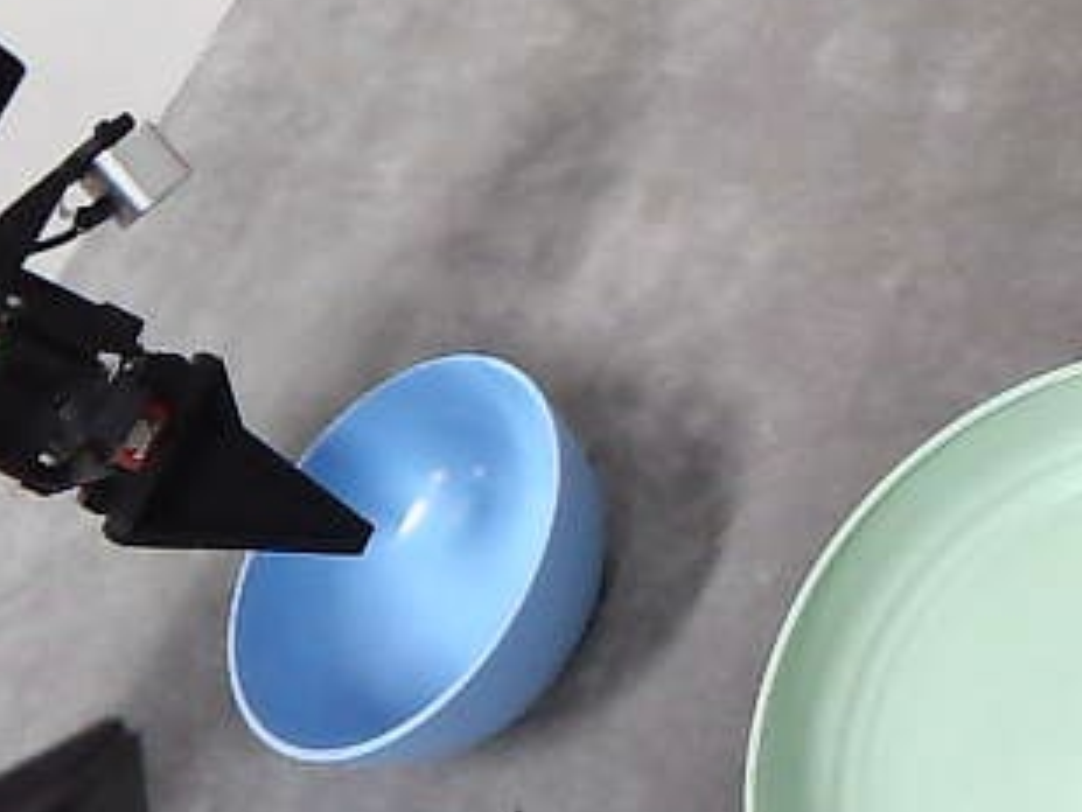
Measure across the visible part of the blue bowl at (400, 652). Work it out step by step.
Physical size ≈ 12.7 cm
Opposite edges: (319, 762), (535, 385)
Apparent size = sqrt((535 - 319)^2 + (762 - 385)^2) = 434 px
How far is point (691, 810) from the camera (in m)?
0.441
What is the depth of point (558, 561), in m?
0.455
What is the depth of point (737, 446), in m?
0.502
